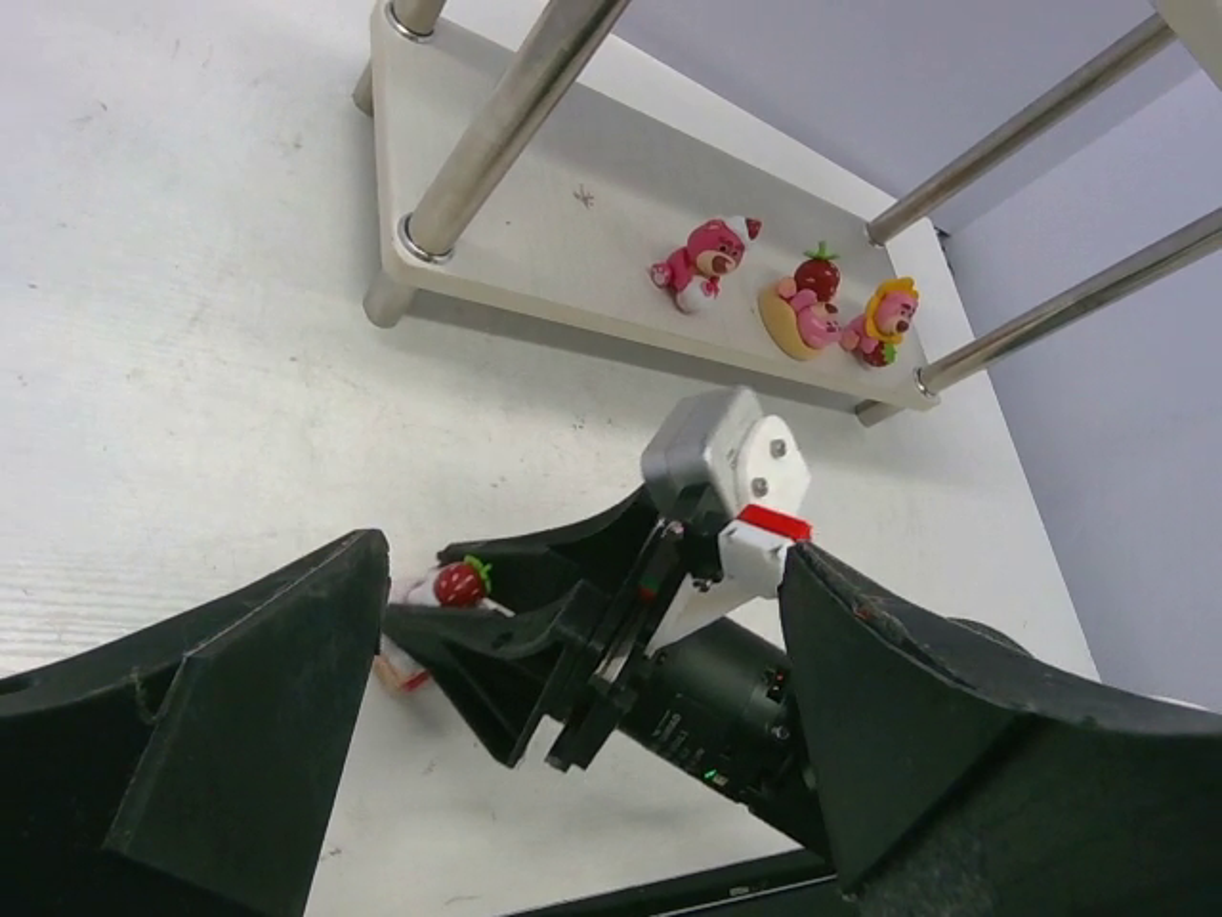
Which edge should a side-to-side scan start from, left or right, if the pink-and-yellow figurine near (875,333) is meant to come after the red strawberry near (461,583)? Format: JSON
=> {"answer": "left"}
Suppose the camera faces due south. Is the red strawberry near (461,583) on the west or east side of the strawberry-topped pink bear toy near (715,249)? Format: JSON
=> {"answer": "east"}
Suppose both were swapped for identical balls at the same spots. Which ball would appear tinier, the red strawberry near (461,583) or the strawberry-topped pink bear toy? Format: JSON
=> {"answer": "the strawberry-topped pink bear toy"}
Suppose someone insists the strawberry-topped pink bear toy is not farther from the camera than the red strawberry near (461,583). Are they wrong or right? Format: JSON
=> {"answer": "wrong"}
